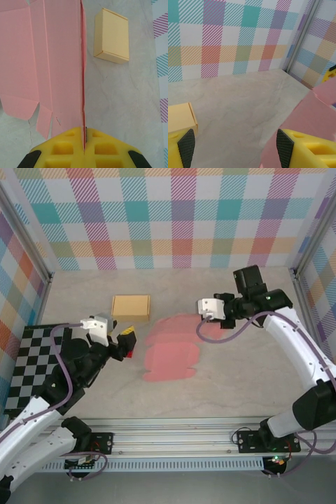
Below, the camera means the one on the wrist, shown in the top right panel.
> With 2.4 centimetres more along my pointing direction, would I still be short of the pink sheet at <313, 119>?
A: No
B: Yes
B
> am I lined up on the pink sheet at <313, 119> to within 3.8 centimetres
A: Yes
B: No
B
